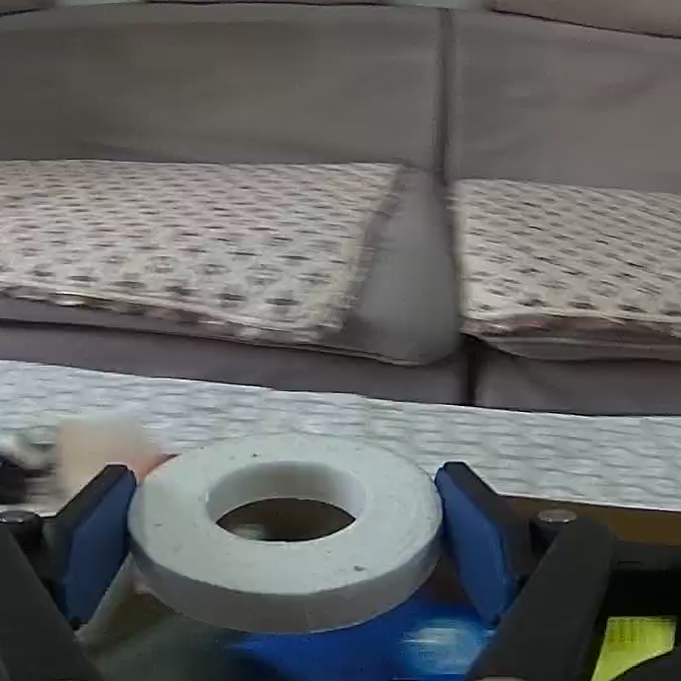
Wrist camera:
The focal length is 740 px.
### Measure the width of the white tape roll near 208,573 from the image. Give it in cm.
Around 5.0 cm, I'd say.

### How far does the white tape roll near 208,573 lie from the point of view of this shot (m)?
Maybe 0.105 m.

